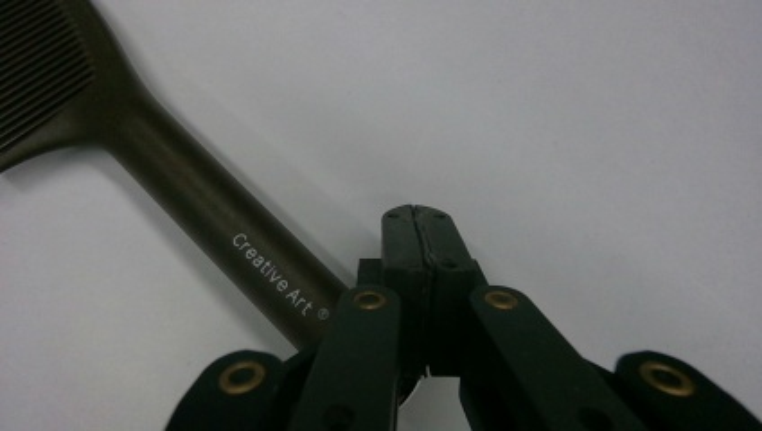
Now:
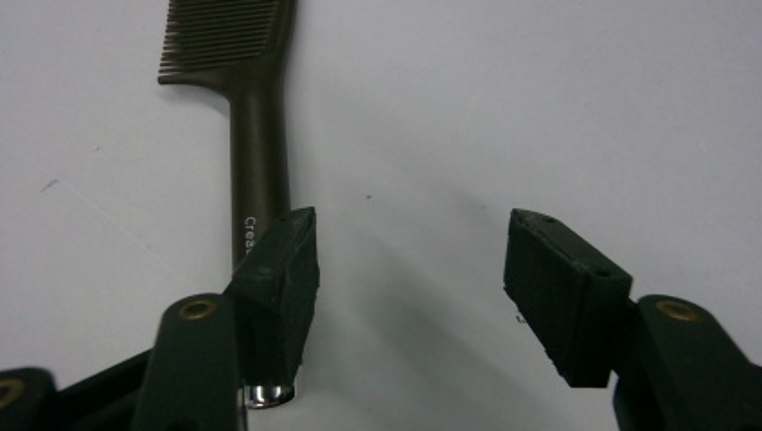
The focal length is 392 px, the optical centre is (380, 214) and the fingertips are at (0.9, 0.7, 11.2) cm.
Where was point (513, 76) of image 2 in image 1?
[471, 106]
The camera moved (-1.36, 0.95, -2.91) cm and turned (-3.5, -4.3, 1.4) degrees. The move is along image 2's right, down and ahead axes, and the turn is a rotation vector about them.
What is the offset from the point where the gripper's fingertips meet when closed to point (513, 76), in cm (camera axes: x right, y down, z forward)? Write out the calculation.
Same point in image 1: (471, 106)
Lens distortion: small
Without the rotation = (471, 106) rotated by (3.5, 4.3, -1.4) degrees = (502, 75)
Shift in x = 502 - 513 = -11 px
Pixels from centre = 502 - 380 = 122 px
Depth = (focal length * move right - pixels from centre * move ahead) / shift = (392 * (-1.36) - 122 * (-2.91)) / (-11) = (-533.12 - (-355.02)) / (-11) = -178.1 / (-11) = 16.2 cm
Right of the camera = (x - centre x) * depth / focal length = (513 - 380) * 16.2 / 392 = 5.5 cm
Down from the camera = (y - centre y) * depth / focal length = (76 - 214) * 16.2 / 392 = -5.7 cm
Offset = (right, down, depth) - fingertips = (5.5, -5.7, 16.2) - (0.9, 0.7, 11.2) = (4.6, -6.4, 5.0) cm
Between the fingers? no
